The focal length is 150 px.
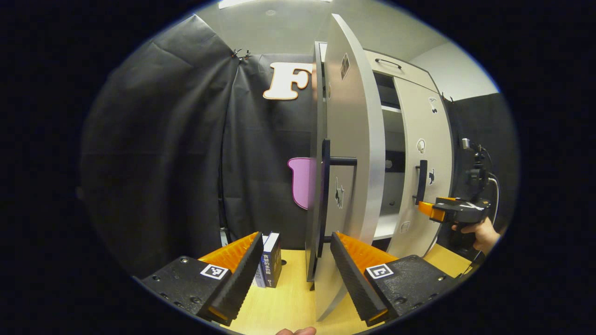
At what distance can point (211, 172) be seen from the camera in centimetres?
54.0

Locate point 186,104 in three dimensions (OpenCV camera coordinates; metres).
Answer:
(-0.380, -0.251, 0.357)

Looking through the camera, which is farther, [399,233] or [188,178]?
[188,178]

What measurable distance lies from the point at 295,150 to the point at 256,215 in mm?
407

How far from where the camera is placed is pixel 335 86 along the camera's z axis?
0.22 meters

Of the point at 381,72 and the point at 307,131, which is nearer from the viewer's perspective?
the point at 381,72

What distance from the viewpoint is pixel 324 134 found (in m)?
0.34

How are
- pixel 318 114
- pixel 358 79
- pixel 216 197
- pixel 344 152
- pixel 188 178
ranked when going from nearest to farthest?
pixel 358 79, pixel 344 152, pixel 318 114, pixel 188 178, pixel 216 197

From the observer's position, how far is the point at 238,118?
0.62 m

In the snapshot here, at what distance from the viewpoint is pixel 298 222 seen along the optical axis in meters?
0.71

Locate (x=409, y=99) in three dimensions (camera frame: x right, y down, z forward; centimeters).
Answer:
(33.0, -23.2, 29.5)

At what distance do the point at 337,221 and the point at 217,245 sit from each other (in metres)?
0.65

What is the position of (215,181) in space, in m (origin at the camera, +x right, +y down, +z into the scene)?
(-0.345, 0.059, 0.560)

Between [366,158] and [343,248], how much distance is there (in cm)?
8.6

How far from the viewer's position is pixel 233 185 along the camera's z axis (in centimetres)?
62.6

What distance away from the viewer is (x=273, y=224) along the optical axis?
702 mm

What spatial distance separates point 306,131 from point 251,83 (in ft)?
1.40

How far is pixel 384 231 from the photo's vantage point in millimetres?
388

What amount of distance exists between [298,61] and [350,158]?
2.744ft

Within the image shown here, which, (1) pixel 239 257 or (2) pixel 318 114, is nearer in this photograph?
(1) pixel 239 257

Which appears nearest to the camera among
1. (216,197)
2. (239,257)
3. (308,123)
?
(239,257)

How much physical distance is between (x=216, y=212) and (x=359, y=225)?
627 millimetres

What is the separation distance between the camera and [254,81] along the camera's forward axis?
2.080ft
